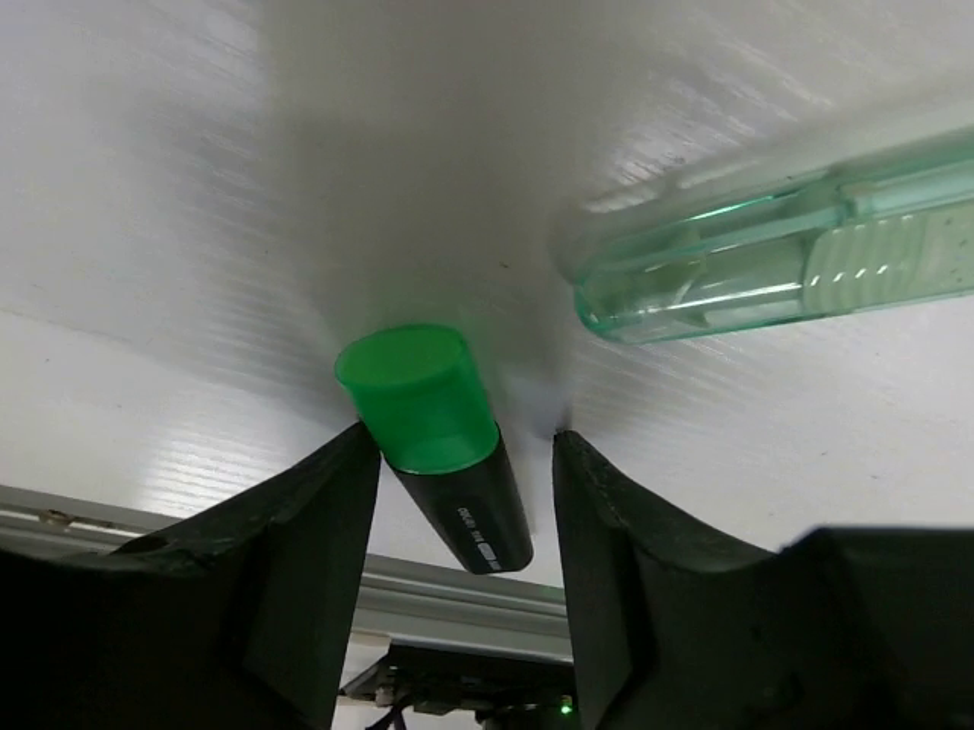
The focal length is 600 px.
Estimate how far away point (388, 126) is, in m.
0.089
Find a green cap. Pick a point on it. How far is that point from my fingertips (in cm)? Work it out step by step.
Where the fingertips would meet: pixel (462, 437), depth ≈ 14.9 cm
Green cap: pixel (411, 379), depth ≈ 11.4 cm
Ahead = object depth - fingertip depth = 11.4 - 14.9 = -3.5 cm
Right of the fingertips ≈ -0.8 cm
Down from the fingertips ≈ -1.5 cm
Distance = √(ahead² + right² + down²) = √((-3.5)² + (-0.8)² + (-1.5)²) = 3.9 cm
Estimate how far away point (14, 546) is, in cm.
22.1
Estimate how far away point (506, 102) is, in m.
0.086
